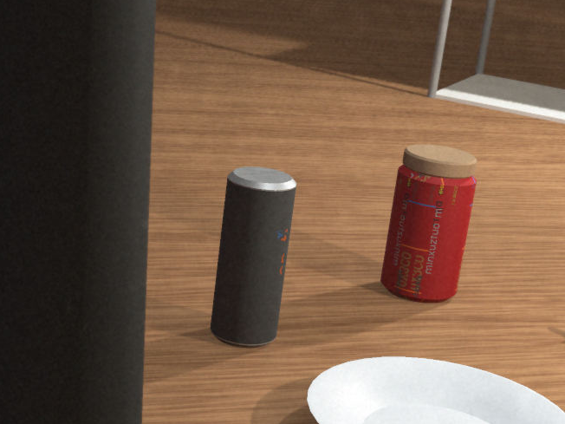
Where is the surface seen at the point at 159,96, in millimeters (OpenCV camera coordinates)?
(-186, -175, 1789)

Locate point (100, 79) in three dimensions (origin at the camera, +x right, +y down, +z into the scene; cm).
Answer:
(-4.0, -2.9, 25.9)

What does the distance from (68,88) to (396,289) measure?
82.9 cm

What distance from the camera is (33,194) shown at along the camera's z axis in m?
0.256

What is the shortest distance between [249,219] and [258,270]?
4.1 cm

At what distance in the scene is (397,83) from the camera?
215.7cm

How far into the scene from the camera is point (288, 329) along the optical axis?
96.5 cm

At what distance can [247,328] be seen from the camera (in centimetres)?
90.9

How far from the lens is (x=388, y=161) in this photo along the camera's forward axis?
1.569 metres

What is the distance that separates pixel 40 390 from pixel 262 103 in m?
1.584

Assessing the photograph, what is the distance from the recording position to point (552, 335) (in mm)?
1029

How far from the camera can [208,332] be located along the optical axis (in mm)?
938

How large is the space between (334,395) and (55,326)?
573 mm

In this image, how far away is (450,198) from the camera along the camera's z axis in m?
1.033

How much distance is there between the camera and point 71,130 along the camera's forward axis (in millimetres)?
257

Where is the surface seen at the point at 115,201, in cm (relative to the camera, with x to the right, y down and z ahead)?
(-3.8, -0.2, 26.6)
